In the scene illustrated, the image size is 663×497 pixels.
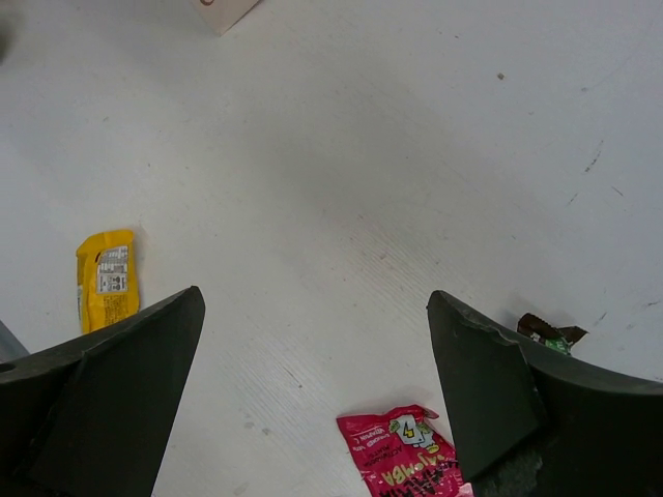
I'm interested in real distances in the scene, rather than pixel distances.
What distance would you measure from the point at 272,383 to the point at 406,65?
31.2cm

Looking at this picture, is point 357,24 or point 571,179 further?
point 357,24

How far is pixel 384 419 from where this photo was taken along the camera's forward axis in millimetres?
322

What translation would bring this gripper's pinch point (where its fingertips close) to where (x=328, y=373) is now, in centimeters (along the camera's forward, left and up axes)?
(19.6, -0.4, -8.4)

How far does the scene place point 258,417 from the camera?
1.131 feet

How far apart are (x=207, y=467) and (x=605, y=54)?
1.660 feet

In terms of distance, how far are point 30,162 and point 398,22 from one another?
0.380m

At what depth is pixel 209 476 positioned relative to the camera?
0.342m

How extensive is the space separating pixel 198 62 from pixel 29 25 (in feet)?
0.613

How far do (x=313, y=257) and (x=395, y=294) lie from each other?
78 mm

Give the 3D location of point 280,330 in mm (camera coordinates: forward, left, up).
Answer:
(353, 45, -66)

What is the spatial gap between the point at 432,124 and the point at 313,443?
29.7 centimetres

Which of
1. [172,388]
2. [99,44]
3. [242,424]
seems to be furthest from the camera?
[99,44]

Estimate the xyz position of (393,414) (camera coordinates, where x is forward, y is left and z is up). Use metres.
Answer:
(0.320, -0.049, -0.127)

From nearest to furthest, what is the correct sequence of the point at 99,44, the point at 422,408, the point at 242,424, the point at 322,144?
the point at 422,408
the point at 242,424
the point at 322,144
the point at 99,44

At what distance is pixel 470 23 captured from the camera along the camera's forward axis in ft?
1.231

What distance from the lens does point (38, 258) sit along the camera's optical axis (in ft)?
1.242

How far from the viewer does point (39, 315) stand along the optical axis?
371 mm

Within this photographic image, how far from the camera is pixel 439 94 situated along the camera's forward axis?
0.369 m

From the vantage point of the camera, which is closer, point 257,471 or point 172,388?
point 172,388

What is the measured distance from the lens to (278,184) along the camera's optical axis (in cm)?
37.0

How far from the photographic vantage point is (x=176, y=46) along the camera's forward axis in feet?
1.298

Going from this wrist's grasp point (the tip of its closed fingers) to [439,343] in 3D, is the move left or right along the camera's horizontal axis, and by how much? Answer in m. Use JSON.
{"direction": "right", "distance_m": 0.043}

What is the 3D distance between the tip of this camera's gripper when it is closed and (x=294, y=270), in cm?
21.1

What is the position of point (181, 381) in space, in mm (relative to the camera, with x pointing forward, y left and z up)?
(131, 49, -41)

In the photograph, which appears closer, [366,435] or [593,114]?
[366,435]

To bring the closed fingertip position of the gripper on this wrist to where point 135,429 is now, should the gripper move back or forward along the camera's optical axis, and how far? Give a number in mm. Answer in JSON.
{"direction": "back", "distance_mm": 50}
